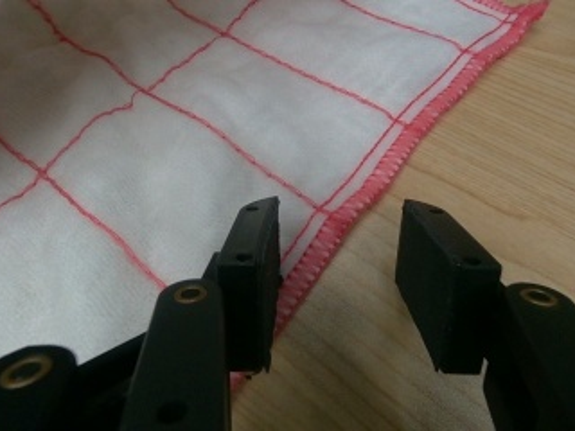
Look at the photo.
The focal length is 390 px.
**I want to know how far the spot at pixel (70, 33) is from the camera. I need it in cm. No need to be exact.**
The depth is 17 cm.

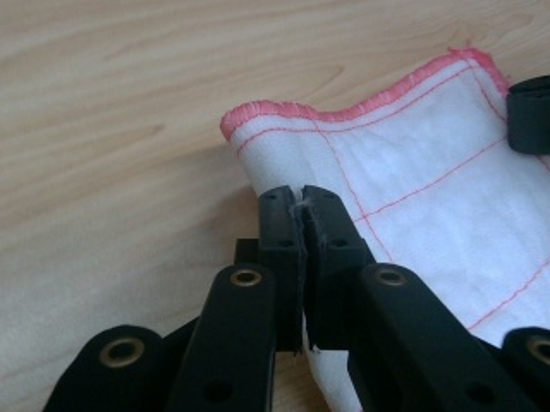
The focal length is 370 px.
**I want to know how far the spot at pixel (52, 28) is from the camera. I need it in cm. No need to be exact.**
The depth is 17 cm.

